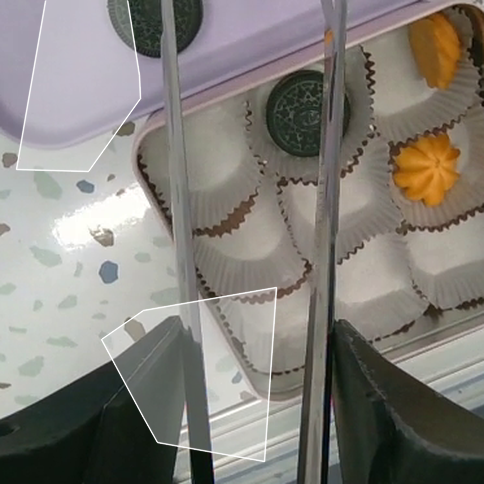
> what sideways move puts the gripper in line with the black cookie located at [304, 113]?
Right by 19 mm
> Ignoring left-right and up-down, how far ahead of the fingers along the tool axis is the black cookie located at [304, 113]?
153 mm
